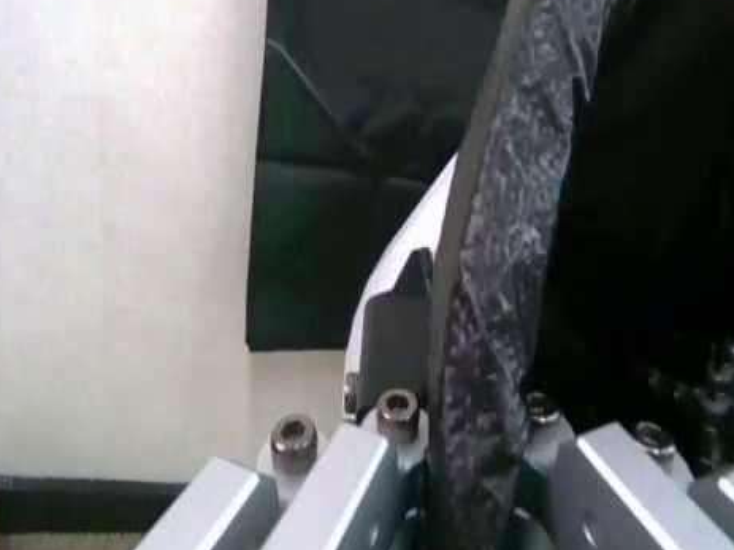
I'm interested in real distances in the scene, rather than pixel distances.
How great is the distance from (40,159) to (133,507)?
0.26 m

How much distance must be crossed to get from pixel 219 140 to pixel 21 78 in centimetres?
12.5

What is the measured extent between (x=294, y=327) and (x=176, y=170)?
12.2 centimetres

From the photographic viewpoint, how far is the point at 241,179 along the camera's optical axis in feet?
1.29

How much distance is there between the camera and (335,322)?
0.41 m

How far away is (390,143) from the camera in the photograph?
0.37 m

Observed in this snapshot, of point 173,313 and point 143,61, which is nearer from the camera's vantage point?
point 143,61

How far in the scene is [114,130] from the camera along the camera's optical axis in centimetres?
36.6

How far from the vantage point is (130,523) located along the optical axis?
1.637 ft

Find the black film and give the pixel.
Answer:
(498, 216)

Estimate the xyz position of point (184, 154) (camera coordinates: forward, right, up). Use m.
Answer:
(0.380, -0.131, 0.065)

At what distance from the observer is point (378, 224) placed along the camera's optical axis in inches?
15.20

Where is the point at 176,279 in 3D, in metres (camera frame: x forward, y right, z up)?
(0.418, -0.151, -0.003)

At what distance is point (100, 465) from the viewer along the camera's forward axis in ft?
1.57

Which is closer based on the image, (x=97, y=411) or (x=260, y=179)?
(x=260, y=179)

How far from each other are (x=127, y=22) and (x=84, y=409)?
255mm

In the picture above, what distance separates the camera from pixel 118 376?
0.45 metres
